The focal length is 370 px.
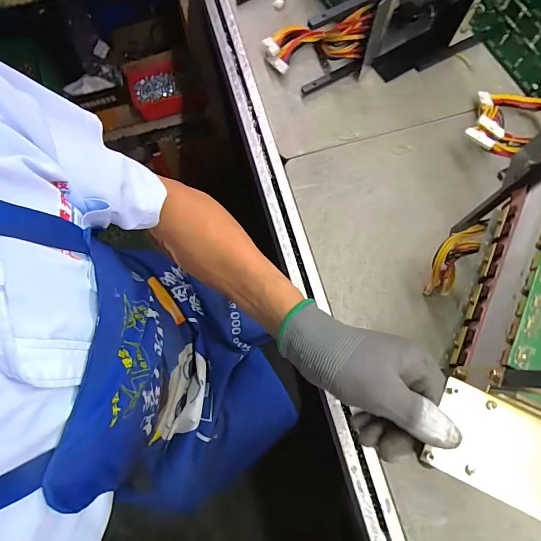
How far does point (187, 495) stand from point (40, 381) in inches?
15.48

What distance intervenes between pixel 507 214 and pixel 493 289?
0.08 meters

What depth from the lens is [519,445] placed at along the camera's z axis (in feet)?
0.83

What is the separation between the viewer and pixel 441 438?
0.807 ft

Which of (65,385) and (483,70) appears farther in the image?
(483,70)

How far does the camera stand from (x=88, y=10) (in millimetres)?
983

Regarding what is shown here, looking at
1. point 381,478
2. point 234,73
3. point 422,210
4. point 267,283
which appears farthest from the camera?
point 234,73

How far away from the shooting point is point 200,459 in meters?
0.53

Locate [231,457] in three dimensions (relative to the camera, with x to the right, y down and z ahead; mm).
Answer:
(-58, 278, 550)

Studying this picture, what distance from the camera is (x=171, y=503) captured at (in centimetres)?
51.9

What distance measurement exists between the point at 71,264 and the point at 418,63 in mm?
611

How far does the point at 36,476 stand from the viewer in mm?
229

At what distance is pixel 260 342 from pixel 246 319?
0.148 ft

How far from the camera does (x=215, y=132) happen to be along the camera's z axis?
1.06 metres

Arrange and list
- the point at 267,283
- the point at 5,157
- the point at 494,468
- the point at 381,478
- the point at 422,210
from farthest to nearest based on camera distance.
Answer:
the point at 422,210 > the point at 381,478 > the point at 267,283 > the point at 494,468 > the point at 5,157

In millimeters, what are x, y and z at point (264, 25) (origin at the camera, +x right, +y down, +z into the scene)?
(-11, -412, 623)

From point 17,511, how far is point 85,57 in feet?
3.52

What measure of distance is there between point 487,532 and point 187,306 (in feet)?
1.55

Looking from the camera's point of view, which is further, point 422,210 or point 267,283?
point 422,210

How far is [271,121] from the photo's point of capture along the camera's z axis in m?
0.57

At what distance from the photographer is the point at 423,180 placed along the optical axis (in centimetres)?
54.8

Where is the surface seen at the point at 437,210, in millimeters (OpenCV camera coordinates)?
(241, -87, 533)

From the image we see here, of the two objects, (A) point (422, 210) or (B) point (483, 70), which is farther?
(B) point (483, 70)
